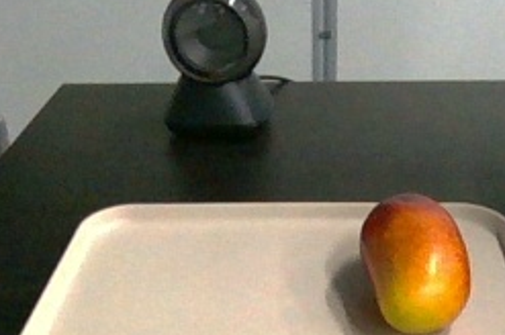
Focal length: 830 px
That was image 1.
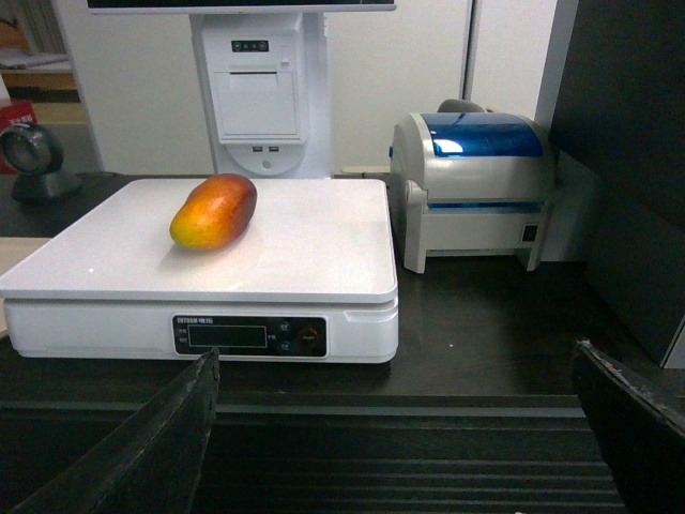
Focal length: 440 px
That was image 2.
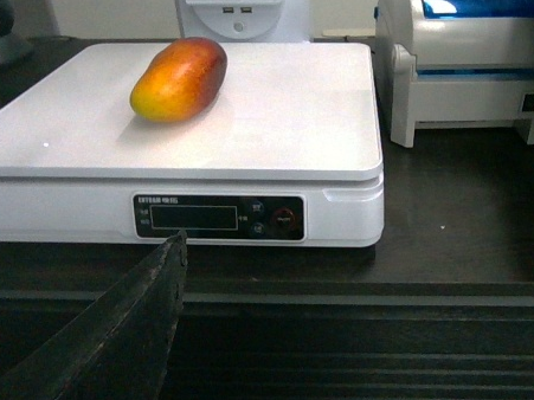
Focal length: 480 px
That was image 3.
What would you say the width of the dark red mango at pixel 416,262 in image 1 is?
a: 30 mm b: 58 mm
b
